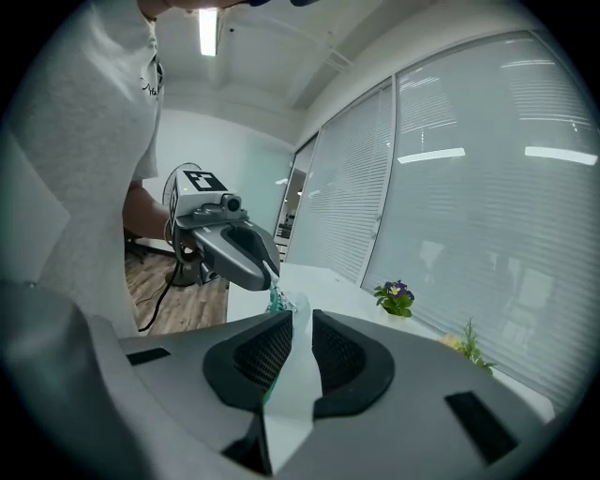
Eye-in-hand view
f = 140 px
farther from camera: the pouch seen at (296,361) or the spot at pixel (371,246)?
spot at pixel (371,246)
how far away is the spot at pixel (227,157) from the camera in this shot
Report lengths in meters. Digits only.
1.94
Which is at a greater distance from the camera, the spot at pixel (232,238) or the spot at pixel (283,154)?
spot at pixel (283,154)
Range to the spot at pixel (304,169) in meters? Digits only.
2.23
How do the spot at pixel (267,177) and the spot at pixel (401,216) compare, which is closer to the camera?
spot at pixel (401,216)
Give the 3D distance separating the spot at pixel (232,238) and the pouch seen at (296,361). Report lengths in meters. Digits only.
0.22
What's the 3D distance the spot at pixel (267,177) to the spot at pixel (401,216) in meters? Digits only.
2.23
